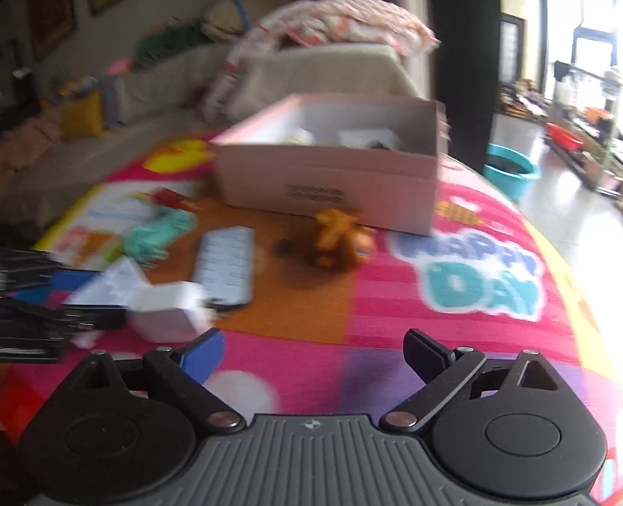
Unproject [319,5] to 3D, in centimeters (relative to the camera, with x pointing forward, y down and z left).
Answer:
(40.2, -44.5, -1.5)

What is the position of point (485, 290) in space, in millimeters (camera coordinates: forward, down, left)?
(186, 26, -123)

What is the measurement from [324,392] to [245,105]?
0.513m

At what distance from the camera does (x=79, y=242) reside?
11.02 inches

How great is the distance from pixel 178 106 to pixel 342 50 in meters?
0.964

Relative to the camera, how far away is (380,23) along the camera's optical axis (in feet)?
1.416

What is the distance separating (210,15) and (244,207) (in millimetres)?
1126

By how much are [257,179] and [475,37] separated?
3.113 feet

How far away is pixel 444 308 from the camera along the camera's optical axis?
0.179 metres

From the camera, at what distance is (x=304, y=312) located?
0.619 ft

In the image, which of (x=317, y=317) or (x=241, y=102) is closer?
(x=317, y=317)

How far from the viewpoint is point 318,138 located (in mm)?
406

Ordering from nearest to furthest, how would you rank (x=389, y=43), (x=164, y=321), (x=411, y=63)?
(x=164, y=321) → (x=389, y=43) → (x=411, y=63)

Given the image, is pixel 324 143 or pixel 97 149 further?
pixel 97 149

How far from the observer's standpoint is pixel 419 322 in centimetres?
17.3

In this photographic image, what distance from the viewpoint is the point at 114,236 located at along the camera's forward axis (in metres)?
0.280

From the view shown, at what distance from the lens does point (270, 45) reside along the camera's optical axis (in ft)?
1.552

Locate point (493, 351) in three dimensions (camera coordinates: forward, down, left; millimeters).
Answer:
(150, 59, -110)

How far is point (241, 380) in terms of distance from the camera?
0.506ft

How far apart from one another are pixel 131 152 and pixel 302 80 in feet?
2.070

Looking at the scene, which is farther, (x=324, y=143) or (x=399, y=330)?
(x=324, y=143)

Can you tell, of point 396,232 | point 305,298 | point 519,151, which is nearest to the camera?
point 305,298

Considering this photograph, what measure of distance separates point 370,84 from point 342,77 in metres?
0.049
